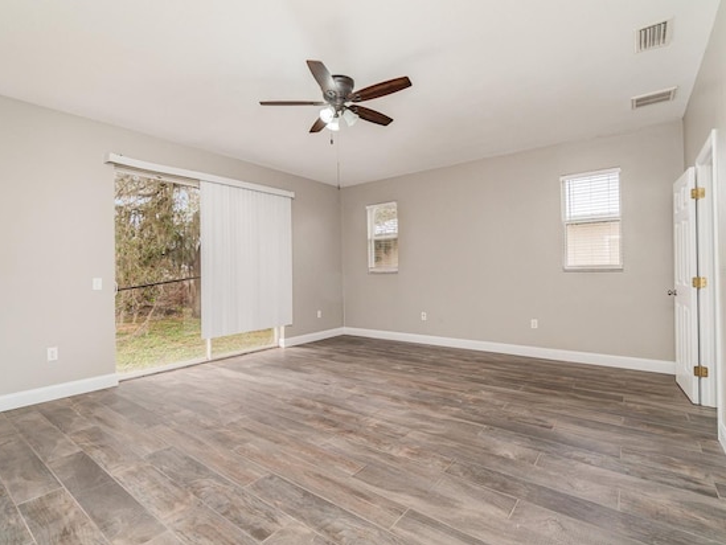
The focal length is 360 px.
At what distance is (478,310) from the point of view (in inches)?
215

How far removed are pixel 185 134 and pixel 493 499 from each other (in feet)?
14.7

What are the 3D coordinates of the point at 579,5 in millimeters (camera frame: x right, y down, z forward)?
(1349, -1670, 2314)

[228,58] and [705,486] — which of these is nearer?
[705,486]

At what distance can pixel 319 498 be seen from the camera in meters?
1.90

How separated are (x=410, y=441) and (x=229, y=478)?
3.98ft

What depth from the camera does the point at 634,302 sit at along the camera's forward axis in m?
4.41

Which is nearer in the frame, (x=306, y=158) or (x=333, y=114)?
(x=333, y=114)

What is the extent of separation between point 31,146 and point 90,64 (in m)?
1.25

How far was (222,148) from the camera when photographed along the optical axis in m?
4.61

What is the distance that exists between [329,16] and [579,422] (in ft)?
11.2

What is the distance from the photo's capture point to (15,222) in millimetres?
3145

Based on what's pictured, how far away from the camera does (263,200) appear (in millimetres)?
5387

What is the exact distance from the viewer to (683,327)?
361cm

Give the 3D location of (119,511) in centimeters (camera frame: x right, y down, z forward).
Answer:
(-123, 120, 175)

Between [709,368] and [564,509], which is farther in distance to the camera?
[709,368]

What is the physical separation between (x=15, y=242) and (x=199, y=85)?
224 cm

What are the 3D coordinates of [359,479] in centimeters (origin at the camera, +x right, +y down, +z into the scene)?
(-3, 119, 207)

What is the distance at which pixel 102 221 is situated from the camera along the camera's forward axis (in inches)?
146

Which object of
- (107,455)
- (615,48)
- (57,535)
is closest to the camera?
(57,535)

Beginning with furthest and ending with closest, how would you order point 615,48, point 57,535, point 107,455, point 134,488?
1. point 615,48
2. point 107,455
3. point 134,488
4. point 57,535

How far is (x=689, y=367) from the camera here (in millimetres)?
3375

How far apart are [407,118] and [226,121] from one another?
6.35 feet
